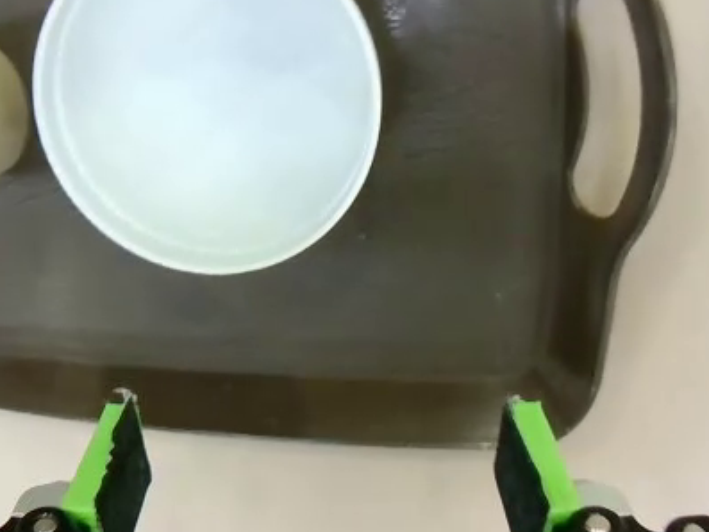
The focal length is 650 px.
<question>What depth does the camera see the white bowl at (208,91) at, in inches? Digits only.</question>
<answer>9.2</answer>
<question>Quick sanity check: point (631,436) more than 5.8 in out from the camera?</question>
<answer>yes</answer>
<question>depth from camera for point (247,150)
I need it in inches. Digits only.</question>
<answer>9.5</answer>
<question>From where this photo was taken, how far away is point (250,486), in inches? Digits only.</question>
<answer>13.5</answer>
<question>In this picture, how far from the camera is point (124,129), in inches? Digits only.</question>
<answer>9.0</answer>
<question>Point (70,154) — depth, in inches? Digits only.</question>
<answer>8.3</answer>
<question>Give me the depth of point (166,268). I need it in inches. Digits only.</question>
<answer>11.1</answer>
